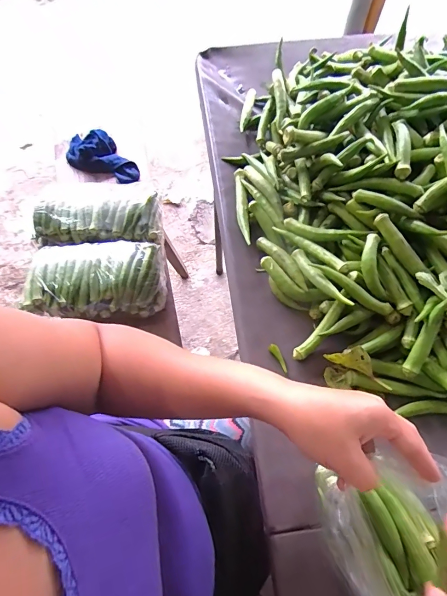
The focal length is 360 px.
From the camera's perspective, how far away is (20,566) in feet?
0.638

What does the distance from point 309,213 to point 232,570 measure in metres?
0.457

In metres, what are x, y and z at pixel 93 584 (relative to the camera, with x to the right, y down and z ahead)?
(-0.082, 0.181, 0.225)

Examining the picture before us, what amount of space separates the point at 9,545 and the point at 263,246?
0.426m

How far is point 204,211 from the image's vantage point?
1477 mm

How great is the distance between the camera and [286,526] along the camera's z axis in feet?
1.241

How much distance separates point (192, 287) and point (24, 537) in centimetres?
114.9

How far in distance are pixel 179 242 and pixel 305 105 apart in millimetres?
914

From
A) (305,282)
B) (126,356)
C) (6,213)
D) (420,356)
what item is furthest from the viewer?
(6,213)

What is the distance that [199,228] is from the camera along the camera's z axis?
56.80 inches

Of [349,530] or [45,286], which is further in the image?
[45,286]

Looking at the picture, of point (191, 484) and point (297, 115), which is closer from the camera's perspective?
point (191, 484)

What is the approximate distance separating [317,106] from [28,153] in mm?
1489

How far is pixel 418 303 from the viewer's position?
0.439 m

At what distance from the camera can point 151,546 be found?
267 millimetres

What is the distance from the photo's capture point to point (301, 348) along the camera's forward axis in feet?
1.495

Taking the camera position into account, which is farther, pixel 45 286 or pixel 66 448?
pixel 45 286

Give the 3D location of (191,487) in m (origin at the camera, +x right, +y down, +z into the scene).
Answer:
(-0.038, 0.226, 0.425)

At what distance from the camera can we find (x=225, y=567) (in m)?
0.384

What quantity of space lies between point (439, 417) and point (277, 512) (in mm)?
226

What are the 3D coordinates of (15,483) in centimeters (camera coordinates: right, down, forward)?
(-12.0, 10.7, 20.6)

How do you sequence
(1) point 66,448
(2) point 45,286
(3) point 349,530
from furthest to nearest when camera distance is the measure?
(2) point 45,286 → (3) point 349,530 → (1) point 66,448

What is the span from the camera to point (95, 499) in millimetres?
253
